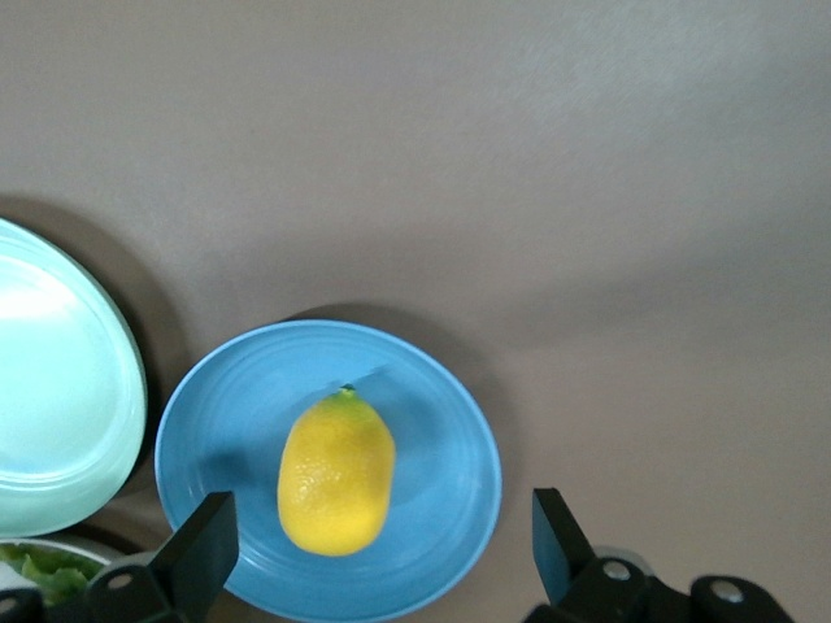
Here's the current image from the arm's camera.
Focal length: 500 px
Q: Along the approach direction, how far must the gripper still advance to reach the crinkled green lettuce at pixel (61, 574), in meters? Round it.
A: 0.15 meters
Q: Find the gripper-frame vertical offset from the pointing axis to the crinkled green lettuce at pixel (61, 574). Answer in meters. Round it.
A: down: 0.13 meters
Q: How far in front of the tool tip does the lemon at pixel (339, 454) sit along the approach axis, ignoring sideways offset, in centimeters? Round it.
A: 8 centimeters
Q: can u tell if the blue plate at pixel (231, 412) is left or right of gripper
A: left
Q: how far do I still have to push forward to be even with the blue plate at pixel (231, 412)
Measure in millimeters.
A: 128 millimeters
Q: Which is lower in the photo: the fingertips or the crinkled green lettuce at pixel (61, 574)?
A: the crinkled green lettuce at pixel (61, 574)
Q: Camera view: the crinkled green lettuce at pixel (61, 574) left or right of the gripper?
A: left
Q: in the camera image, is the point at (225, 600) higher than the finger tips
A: no
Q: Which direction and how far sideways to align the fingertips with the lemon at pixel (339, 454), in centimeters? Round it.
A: left: 3 centimeters
